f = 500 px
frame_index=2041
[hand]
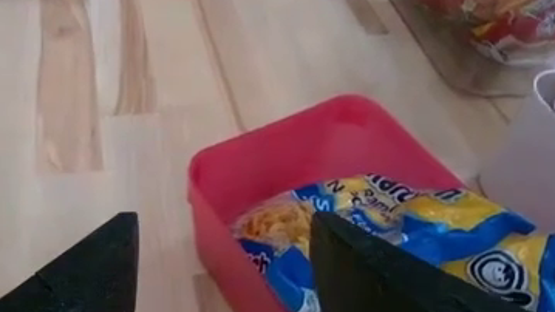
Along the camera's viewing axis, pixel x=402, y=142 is 293 millimetres out.
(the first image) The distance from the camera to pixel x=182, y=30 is 422 millimetres.
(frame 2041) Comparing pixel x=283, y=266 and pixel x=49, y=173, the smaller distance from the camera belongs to pixel x=283, y=266.
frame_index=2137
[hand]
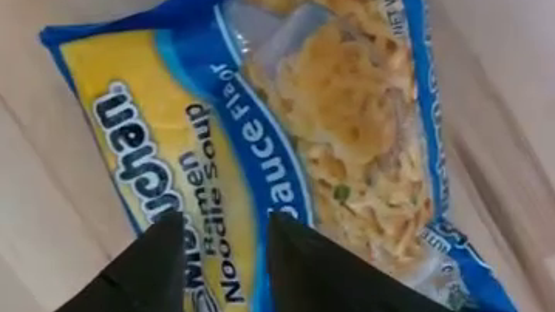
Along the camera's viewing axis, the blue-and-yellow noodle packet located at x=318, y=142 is 144 millimetres out.
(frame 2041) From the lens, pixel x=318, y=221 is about 104 millimetres away.
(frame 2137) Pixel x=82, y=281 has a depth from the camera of 216 millimetres.
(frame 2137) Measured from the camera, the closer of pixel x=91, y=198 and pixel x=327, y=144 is pixel x=327, y=144.
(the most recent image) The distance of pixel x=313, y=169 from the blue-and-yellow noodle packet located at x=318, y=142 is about 7 millimetres.
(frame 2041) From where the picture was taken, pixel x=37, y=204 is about 283 millimetres away.
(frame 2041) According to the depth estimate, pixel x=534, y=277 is 217 millimetres from the camera.
